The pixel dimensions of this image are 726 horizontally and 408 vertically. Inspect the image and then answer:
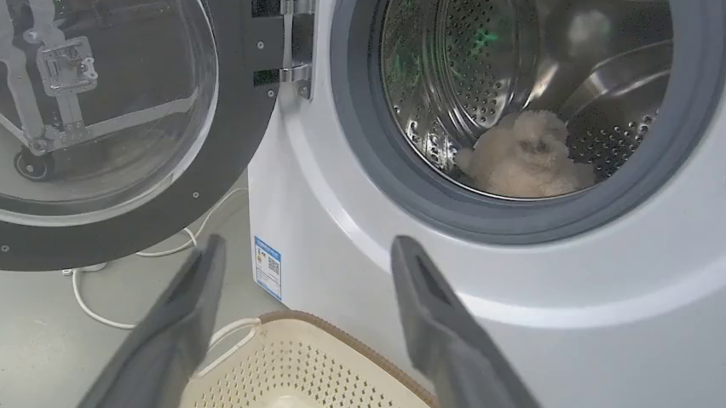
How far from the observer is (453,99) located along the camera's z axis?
2.531ft

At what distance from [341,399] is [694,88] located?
50.0 cm

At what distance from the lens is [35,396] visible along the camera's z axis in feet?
1.761

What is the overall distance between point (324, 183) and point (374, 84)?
0.457 ft

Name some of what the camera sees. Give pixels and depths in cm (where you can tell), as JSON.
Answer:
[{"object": "white cable", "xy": [93, 314]}, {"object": "door", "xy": [239, 24], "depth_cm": 42.2}]

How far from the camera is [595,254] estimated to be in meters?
0.384

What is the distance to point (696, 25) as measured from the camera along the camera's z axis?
29.2cm

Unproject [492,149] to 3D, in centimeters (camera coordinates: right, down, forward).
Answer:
(18.5, -7.8, 64.4)

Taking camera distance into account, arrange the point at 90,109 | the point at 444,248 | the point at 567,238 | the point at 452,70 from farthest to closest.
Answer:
the point at 452,70 → the point at 444,248 → the point at 567,238 → the point at 90,109

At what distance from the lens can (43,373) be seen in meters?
0.568

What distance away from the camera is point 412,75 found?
2.464 feet

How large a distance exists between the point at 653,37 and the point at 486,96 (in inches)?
9.48

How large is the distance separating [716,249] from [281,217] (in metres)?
0.477

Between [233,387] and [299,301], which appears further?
[299,301]

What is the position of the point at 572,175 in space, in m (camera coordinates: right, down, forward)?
(0.247, -0.033, 0.540)

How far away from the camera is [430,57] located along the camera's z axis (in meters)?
0.763

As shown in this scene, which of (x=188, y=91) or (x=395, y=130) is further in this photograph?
(x=395, y=130)

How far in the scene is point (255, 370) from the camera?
551 mm
